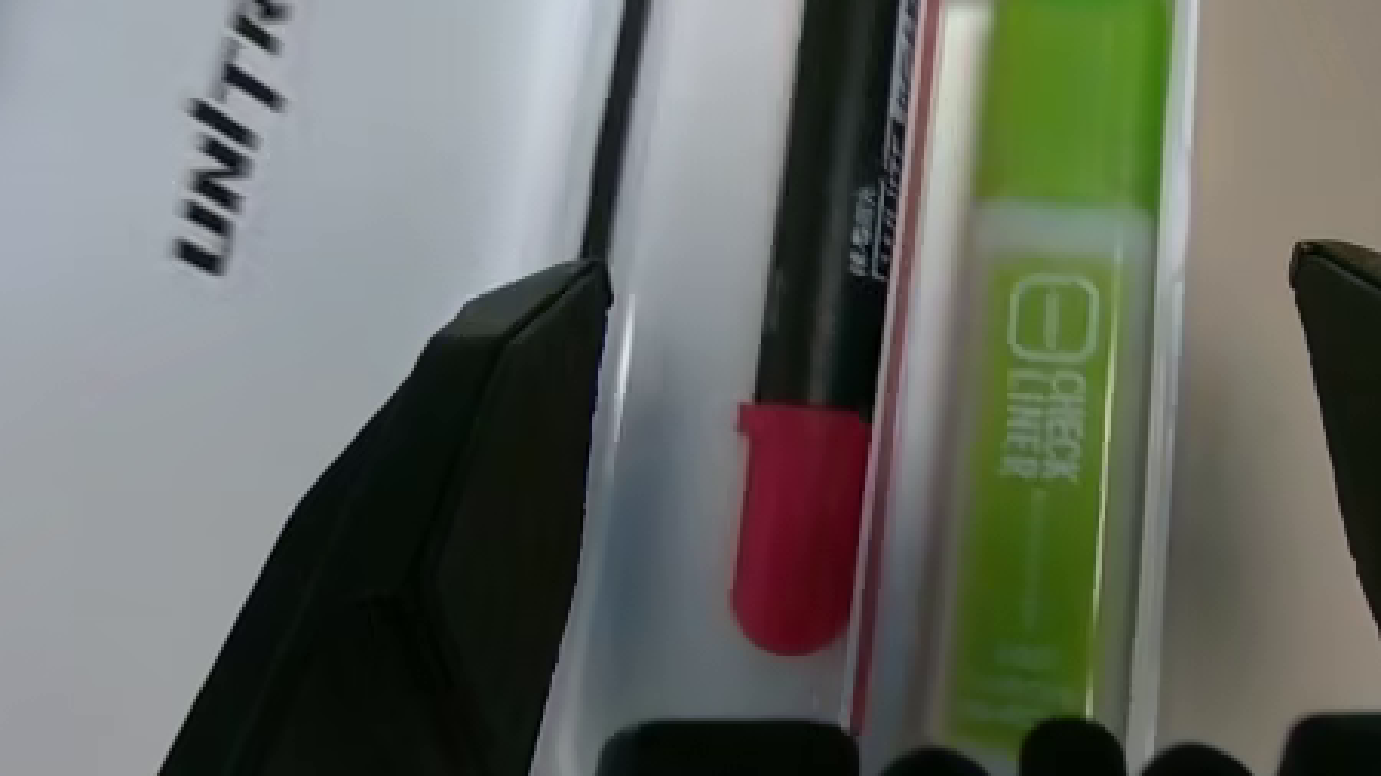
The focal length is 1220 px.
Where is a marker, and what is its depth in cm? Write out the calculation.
Position in the image: (808, 415)
Endpoints: (779, 224), (895, 238)
Size in the image = sqrt((895 - 779)**2 + (238 - 224)**2) = 117 px
Actual size ~ 1.7 cm
Depth = focal length * actual size / size in the image = 1220 * 1.7 / 117 = 17.7 cm
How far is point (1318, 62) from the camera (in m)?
0.18
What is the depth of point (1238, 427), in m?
0.17
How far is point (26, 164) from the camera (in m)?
0.13
